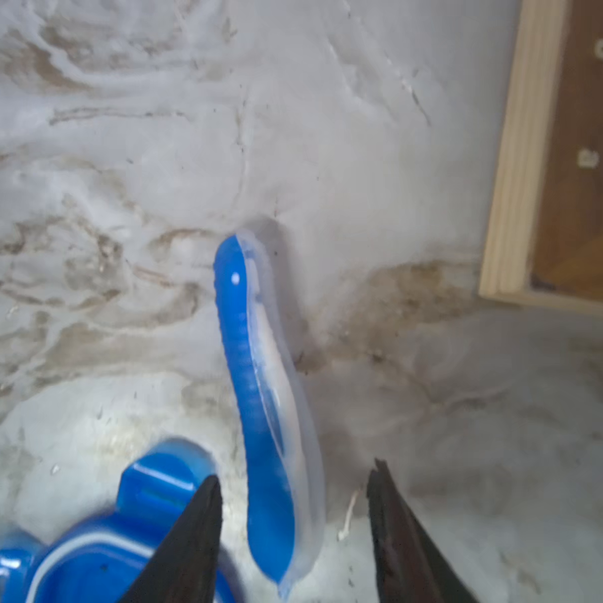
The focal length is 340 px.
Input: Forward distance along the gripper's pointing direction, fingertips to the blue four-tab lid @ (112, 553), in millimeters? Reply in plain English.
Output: Looks like 5 mm.
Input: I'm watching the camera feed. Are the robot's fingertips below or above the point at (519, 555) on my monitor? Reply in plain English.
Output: In the photo, the robot's fingertips are above the point at (519, 555).
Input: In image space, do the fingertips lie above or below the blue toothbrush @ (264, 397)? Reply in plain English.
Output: The fingertips appear below the blue toothbrush @ (264, 397) in the photo.
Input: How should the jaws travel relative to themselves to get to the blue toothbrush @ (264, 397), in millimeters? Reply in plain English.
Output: You'd move 10 mm to the left, 17 mm up and 17 mm forward.
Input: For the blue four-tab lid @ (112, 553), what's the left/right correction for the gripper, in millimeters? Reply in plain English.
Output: Roughly 65 mm to the left for the blue four-tab lid @ (112, 553).
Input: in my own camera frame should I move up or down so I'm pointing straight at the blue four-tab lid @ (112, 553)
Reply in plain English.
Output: The answer is down.
